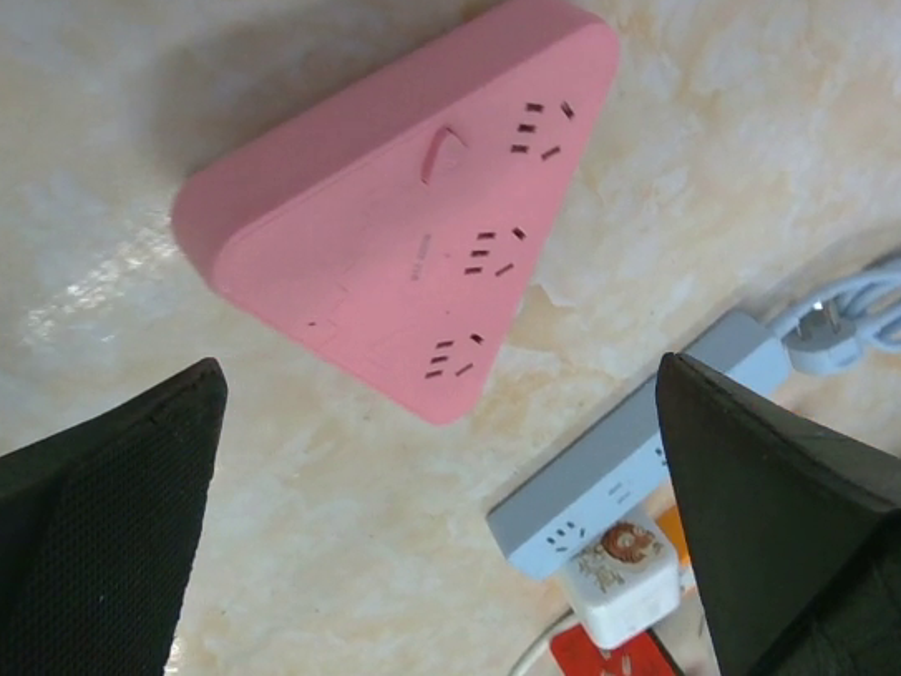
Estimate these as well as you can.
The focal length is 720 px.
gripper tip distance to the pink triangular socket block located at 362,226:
0.058 metres.
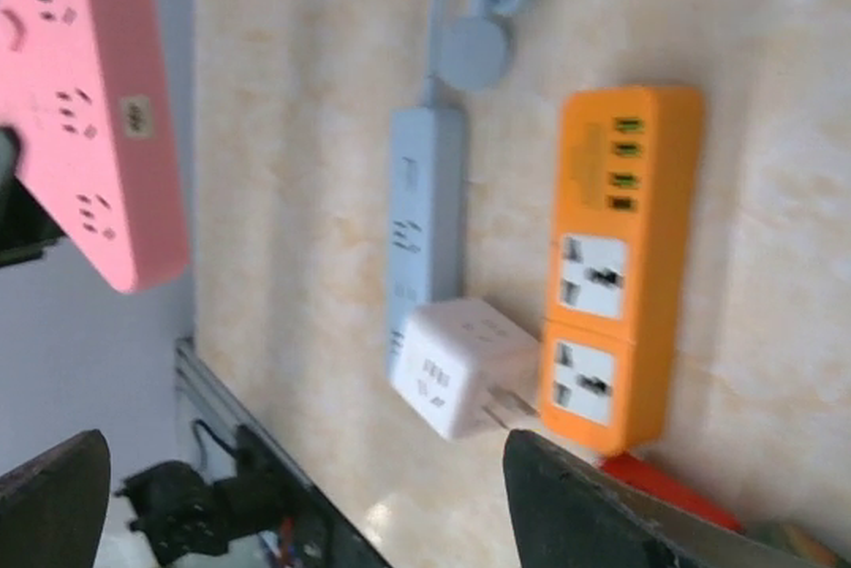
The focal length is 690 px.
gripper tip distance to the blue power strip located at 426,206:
0.274 metres.
